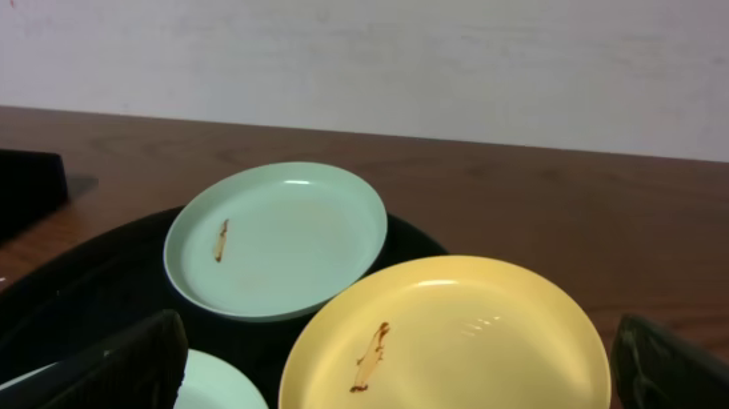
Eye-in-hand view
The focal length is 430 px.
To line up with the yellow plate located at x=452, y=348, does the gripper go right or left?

right

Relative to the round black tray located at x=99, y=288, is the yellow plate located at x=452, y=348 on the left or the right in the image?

right

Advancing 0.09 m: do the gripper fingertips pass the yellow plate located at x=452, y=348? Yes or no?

no

